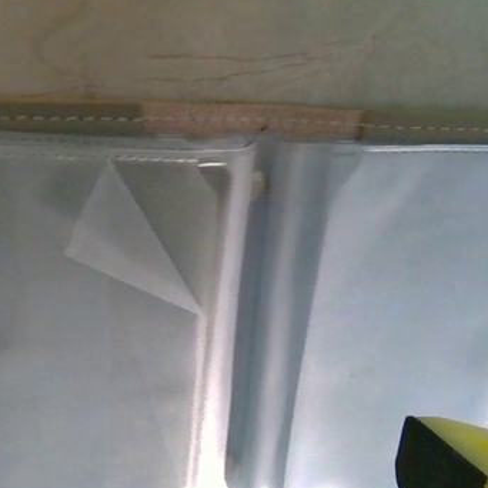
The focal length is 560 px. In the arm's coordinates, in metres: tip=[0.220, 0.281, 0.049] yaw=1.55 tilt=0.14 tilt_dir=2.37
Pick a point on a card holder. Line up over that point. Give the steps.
Card holder: at (213, 337)
Where the gripper would land: (158, 358)
Gap right in the picture: about 0.012 m
Gap up in the picture: about 0.004 m
Picture right, in the arm's axes = (cos(yaw), sin(yaw)) = (cos(1.55), sin(1.55)) = (0.021, 1.000)
Picture up, in the arm's axes = (-sin(yaw), cos(yaw)) = (-1.000, 0.021)
Move = gap right * picture right + gap up * picture up = 0.012 * (0.021, 1.000) + 0.004 * (-1.000, 0.021) = (-0.004, 0.012) m
Target = tip + move = (0.220, 0.281) + (-0.004, 0.012) = (0.216, 0.293) m
Distance to move = sqrt((-0.004)^2 + 0.012^2) = 0.013 m
Lined up before moving (within 0.02 m)? 0.013 < 0.02, so yes
